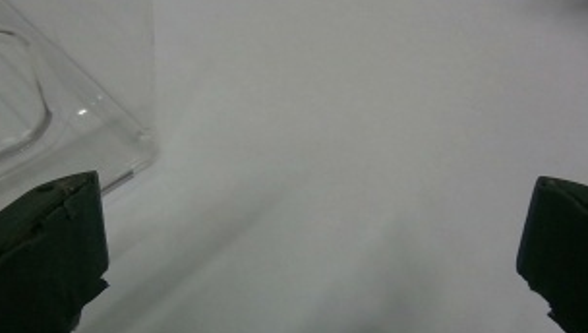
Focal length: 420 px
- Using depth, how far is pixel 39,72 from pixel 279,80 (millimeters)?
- 97 millimeters
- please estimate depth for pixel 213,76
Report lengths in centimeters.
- 18.0 centimeters
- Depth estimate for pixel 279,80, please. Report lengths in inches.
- 7.4 inches
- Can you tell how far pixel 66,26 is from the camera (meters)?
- 0.179 meters
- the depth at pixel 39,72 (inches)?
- 6.3 inches
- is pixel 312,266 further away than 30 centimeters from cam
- no
